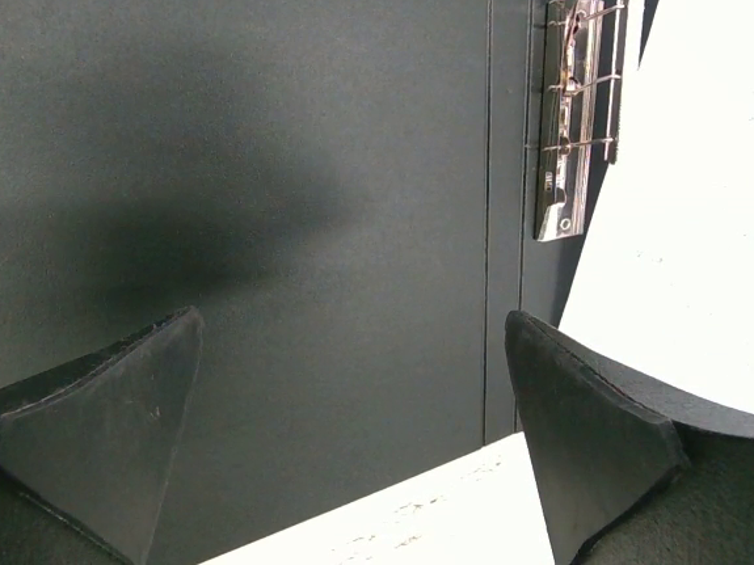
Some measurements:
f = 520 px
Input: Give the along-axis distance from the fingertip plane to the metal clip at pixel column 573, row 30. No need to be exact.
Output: 12 centimeters
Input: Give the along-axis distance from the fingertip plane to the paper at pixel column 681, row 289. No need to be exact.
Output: 9 centimeters
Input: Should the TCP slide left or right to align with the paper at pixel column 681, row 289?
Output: Right
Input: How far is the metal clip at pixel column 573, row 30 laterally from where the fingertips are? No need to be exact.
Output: 9 centimeters to the right
